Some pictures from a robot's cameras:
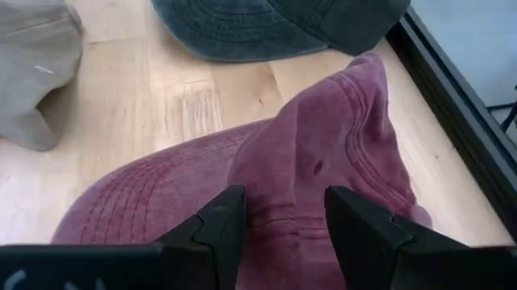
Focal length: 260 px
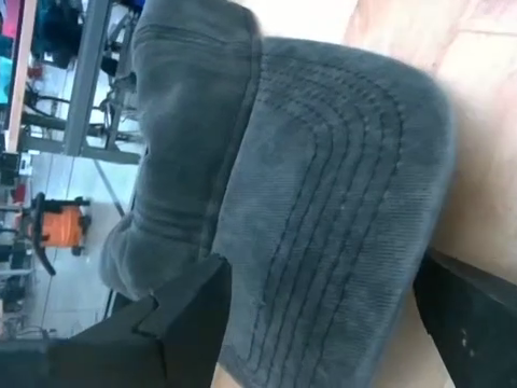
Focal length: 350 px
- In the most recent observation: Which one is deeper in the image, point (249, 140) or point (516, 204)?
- That's point (249, 140).
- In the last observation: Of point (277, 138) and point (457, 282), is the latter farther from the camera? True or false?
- False.
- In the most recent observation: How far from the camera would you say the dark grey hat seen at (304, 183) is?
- The depth is 4.3in.
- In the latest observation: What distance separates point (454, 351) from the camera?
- Close to 3.1in.
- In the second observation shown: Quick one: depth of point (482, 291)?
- Estimated at 2.8in.
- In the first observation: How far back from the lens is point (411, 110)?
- 7.8in, roughly.
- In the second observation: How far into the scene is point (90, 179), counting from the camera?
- That's 142.8in.
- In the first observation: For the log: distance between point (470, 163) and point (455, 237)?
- My estimate is 2.2in.
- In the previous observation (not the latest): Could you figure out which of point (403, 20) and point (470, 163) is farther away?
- The more distant is point (403, 20).
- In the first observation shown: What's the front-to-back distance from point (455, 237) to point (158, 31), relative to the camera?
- Point (158, 31) sits 2.5in further back.
